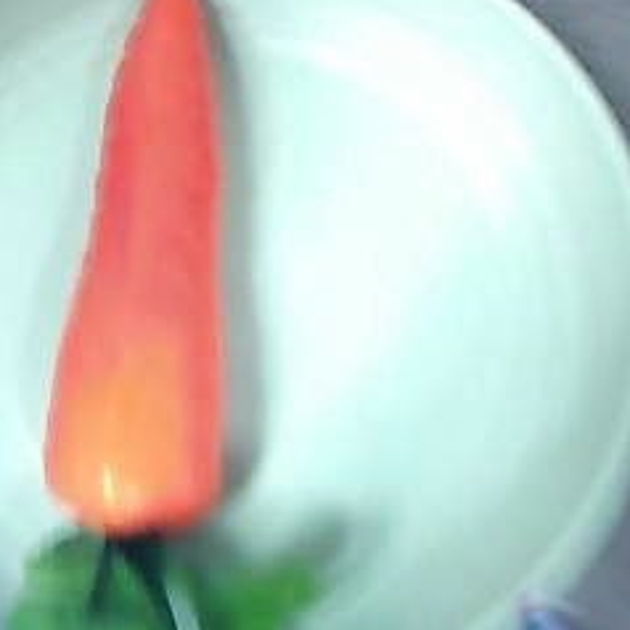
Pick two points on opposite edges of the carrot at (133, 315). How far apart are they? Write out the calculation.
Actual size ≈ 12.1 cm
Edge pixels: (133, 27), (133, 533)
Size in pixels = 533 − 27 = 506 px
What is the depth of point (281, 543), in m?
0.286
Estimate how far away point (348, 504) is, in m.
0.285
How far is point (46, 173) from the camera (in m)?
0.300
